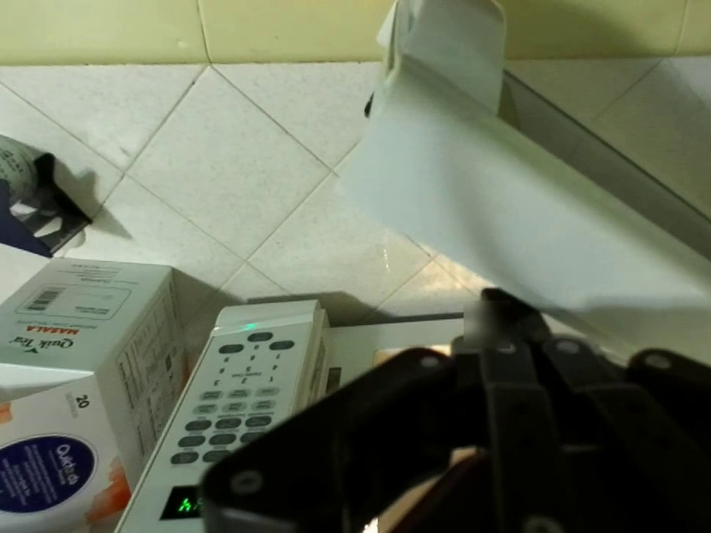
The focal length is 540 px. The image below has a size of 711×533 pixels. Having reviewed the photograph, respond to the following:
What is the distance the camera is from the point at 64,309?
1.340ft

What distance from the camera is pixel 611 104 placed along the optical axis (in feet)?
1.215

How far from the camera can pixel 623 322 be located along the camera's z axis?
0.145 metres

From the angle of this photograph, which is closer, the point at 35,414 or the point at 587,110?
the point at 35,414

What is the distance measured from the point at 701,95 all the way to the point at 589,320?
0.309 meters

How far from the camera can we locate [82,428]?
1.217 ft

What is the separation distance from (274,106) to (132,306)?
18.0cm

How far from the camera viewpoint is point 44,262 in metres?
0.476

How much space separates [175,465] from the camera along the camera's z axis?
319mm

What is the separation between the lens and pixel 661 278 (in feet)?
0.440

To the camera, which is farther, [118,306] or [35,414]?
[118,306]

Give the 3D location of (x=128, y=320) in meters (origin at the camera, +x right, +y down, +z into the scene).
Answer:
(-0.160, 0.039, 0.403)

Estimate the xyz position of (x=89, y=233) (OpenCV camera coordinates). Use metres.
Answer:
(-0.212, -0.026, 0.458)

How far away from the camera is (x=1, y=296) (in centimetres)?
49.8

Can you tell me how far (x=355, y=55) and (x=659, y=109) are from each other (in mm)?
218

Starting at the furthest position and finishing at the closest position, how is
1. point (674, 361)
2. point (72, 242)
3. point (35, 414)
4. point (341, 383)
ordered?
1. point (72, 242)
2. point (341, 383)
3. point (35, 414)
4. point (674, 361)

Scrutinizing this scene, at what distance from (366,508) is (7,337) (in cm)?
36.4

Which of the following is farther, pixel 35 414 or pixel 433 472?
pixel 35 414

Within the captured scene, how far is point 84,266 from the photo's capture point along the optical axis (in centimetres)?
46.0

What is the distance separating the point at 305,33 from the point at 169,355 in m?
0.283

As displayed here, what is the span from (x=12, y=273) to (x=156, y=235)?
0.134 m

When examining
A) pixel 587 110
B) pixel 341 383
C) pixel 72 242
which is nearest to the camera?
pixel 587 110

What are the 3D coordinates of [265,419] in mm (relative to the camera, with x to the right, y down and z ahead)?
(-55, 95, 342)
